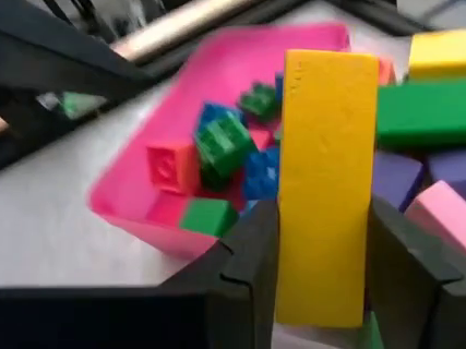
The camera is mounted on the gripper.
What's the camera depth reading for the long yellow block?
=> roughly 9.7cm
For a 1.4cm opening, is the long yellow block narrow enough? Answer yes or no.
=> no
Compute the real length of the long yellow block.
=> roughly 7.6cm
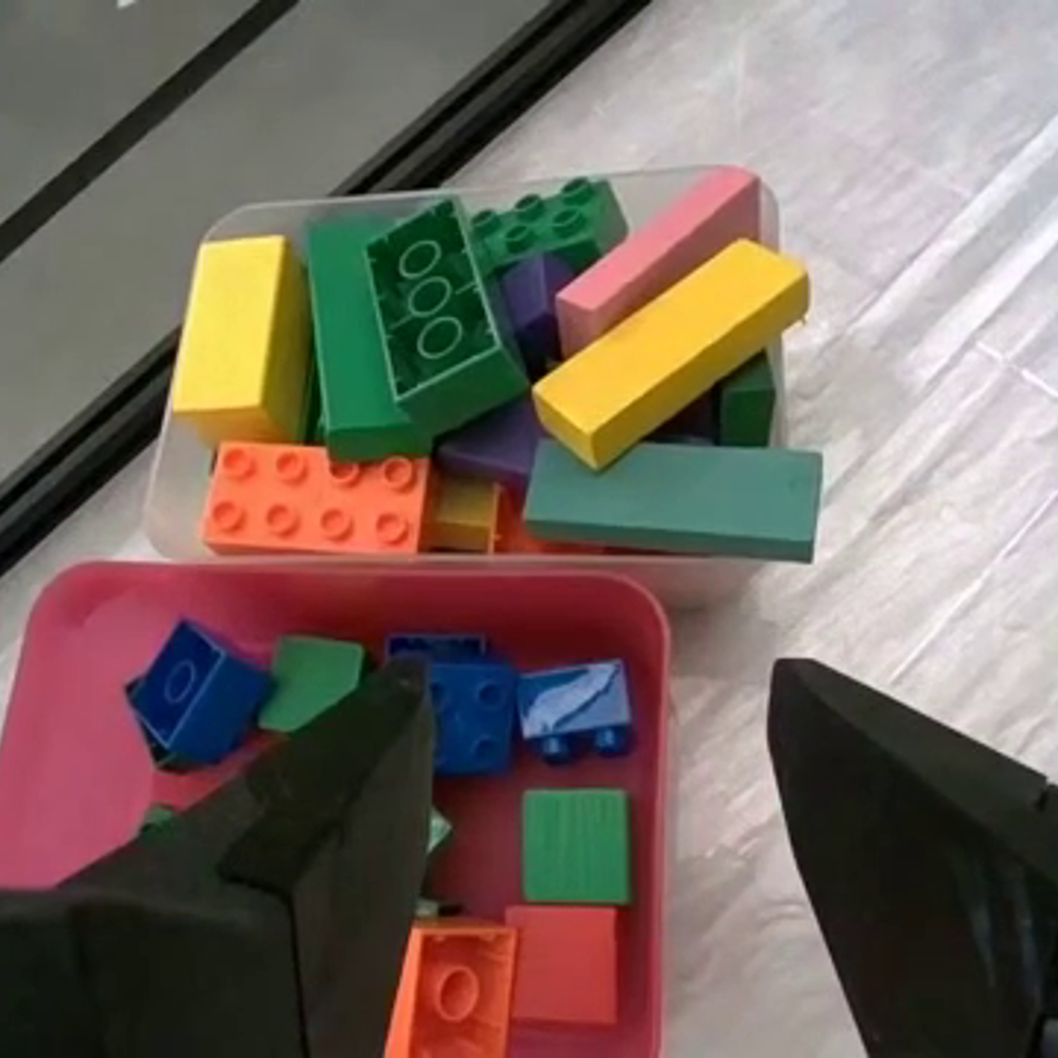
What's the camera depth reading for the pink bar at (656,251)?
=> roughly 26.0cm
Compute the real length of the flat dark green bar at (671,492).
=> roughly 7.3cm
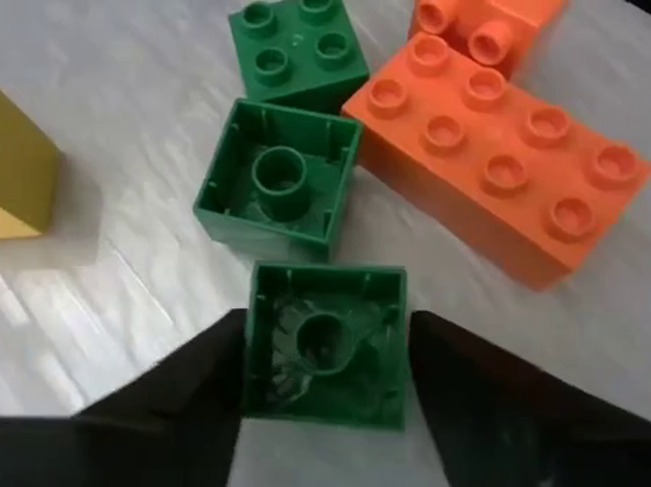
What's the camera depth reading for the long orange block at (495,147)?
=> roughly 10.0cm
Compute the real length of the long orange block at (495,147).
=> roughly 5.9cm
